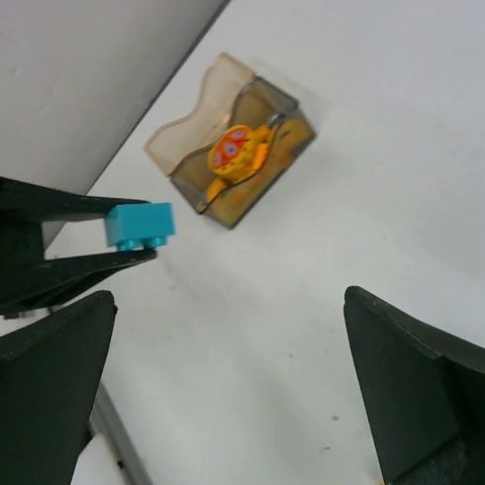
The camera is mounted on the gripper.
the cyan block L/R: Left
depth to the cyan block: 22 centimetres
